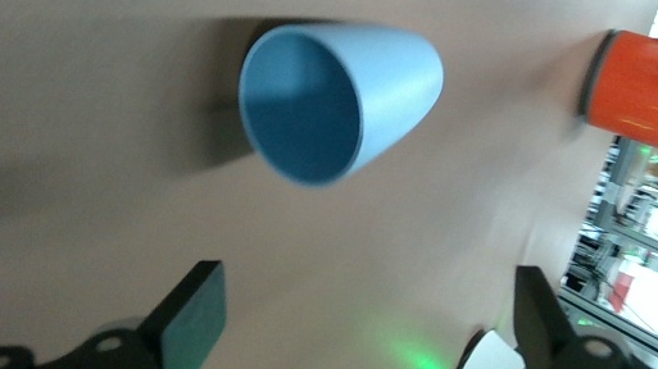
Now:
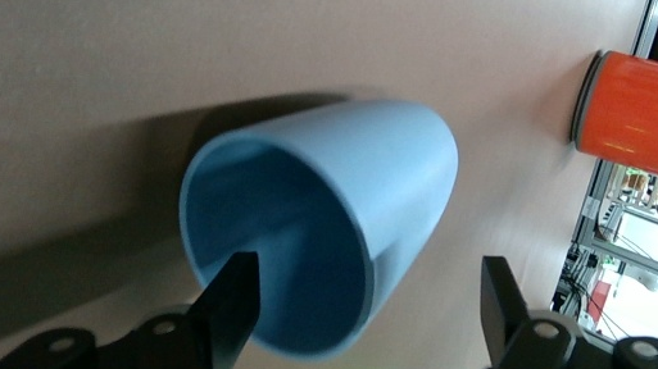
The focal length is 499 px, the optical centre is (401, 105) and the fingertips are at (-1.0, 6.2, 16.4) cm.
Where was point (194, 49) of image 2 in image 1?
out of view
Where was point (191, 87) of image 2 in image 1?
[249, 1]
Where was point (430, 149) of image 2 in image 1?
[419, 69]
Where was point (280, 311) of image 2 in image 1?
[297, 151]
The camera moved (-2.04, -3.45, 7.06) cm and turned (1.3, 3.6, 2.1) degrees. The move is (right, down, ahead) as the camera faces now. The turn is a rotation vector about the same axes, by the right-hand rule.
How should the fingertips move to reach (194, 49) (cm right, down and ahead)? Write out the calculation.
In image 1: out of view, so can't triangulate
Estimated depth ≈ 15.5 cm
Right of the camera = (x - centre x) * depth / focal length = (194 - 401) * 15.5 / 499 = -6.4 cm
Down from the camera = (y - centre y) * depth / focal length = (49 - 105) * 15.5 / 499 = -1.7 cm
Offset = (right, down, depth) - fingertips = (-6.4, -1.7, 15.5) - (-1.0, 6.2, 16.4) = (-5.4, -7.9, -0.9) cm
Would closing now pinch that exact spot? no
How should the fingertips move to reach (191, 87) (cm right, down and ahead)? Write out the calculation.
In image 1: (249, 1)
Lens distortion: small
Corrected for the turn = (249, 1) rotated by (-1.3, -3.6, -2.1) degrees = (211, 17)
Disparity in y = 17 - 87 = -70 px
Pixels from centre = 17 - 105 = -88 px
Depth = (focal length * move down - pixels from centre * move ahead) / disparity = (499 * (-3.45) - (-88) * 7.06) / (-70) = (-1721.55 - (-621.28)) / (-70) = -1100.27 / (-70) = 15.7 cm
Right of the camera = (x - centre x) * depth / focal length = (191 - 401) * 15.7 / 499 = -6.6 cm
Down from the camera = (y - centre y) * depth / focal length = (87 - 105) * 15.7 / 499 = -0.6 cm
Offset = (right, down, depth) - fingertips = (-6.6, -0.6, 15.7) - (-1.0, 6.2, 16.4) = (-5.6, -6.8, -0.7) cm
Would closing now pinch that exact spot? no
